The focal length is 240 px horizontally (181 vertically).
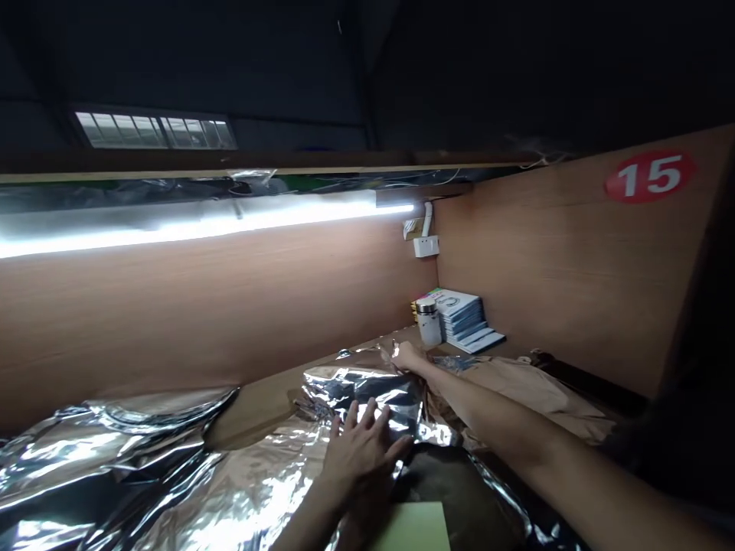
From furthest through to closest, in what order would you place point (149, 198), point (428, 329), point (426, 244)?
point (426, 244)
point (428, 329)
point (149, 198)

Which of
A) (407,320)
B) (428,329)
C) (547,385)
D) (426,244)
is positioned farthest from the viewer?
(407,320)

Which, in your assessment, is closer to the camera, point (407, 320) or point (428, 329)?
point (428, 329)

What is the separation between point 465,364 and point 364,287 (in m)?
0.413

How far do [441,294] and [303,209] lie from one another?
59.0cm

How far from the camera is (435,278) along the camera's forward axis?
0.907 metres

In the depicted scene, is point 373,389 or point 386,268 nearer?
point 373,389

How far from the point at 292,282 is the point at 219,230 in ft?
0.913

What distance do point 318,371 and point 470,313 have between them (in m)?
0.495

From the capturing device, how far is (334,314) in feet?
2.446

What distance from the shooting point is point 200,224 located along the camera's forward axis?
16.22 inches

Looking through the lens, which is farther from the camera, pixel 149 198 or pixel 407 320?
pixel 407 320

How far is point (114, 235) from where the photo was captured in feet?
1.280

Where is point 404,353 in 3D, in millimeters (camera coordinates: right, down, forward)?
(86, 238, 550)

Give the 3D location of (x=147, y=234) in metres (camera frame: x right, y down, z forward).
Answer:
(-0.348, -0.087, 0.398)

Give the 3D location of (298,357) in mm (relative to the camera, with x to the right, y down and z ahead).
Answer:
(-205, 326, 739)

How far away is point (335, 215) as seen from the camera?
1.637 feet

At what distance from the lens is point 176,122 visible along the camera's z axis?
213.1cm

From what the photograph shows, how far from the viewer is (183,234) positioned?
0.412 metres

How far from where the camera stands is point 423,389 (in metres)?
0.545

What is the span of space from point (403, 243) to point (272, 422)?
27.93 inches

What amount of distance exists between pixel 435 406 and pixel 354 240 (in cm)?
58.1

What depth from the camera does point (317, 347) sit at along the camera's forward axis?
75.6cm
